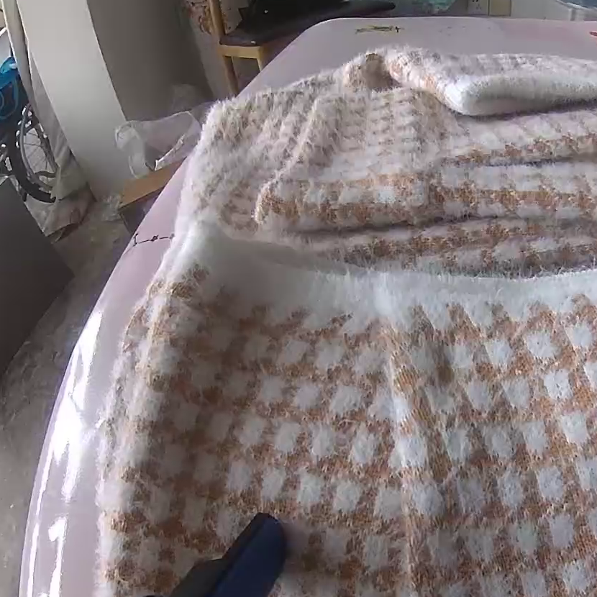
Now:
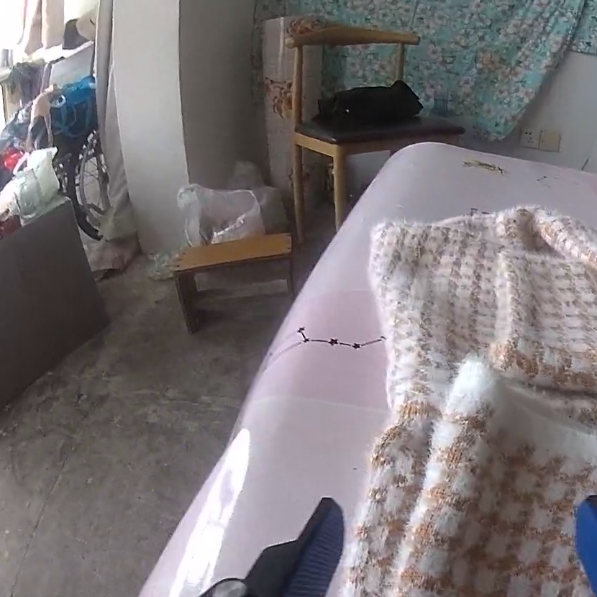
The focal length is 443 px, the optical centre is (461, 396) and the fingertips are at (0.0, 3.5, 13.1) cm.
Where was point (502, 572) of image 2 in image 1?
[221, 458]
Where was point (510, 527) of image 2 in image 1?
[234, 403]
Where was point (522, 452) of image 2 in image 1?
[257, 312]
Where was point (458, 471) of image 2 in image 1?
[159, 347]
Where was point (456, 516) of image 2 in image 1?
[156, 398]
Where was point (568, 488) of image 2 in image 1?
[309, 347]
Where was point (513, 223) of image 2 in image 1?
[359, 69]
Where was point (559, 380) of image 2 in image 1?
[326, 218]
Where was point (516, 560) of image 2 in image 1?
[237, 443]
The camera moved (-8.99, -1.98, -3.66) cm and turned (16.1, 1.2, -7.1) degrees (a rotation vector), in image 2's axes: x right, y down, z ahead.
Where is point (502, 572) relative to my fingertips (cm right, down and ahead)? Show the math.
Same point in image 1: (221, 458)
Lens distortion: too large to triangulate
Depth ≈ 14.0 cm
Right of the camera ≈ 1.4 cm
Down from the camera ≈ 5.9 cm
From the fingertips = (right, down, depth) − fingertips = (1.4, 5.9, 14.0) − (0.0, 3.5, 13.1) = (1.4, 2.4, 0.9) cm
Would the fingertips close on that exact spot? no
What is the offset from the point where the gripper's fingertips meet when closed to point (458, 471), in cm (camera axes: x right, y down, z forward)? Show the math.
Same point in image 1: (159, 347)
Lens distortion: too large to triangulate
Depth ≈ 14.3 cm
Right of the camera = (x − centre x) × depth ÷ focal length = (458 − 461) × 14.3 ÷ 443 = -0.1 cm
Down from the camera = (y − centre y) × depth ÷ focal length = (471 − 396) × 14.3 ÷ 443 = 2.4 cm
From the fingertips = (right, down, depth) − fingertips = (-0.1, 2.4, 14.3) − (0.0, 3.5, 13.1) = (-0.1, -1.1, 1.2) cm
Would the fingertips close on that exact spot? maybe
